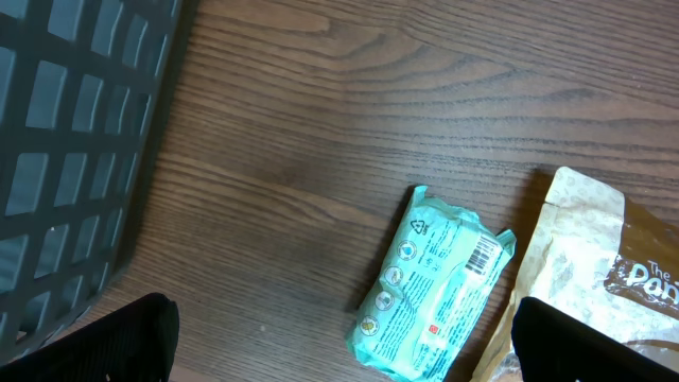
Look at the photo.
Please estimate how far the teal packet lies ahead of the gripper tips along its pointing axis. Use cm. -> ~10.0 centimeters
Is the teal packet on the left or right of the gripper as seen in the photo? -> right
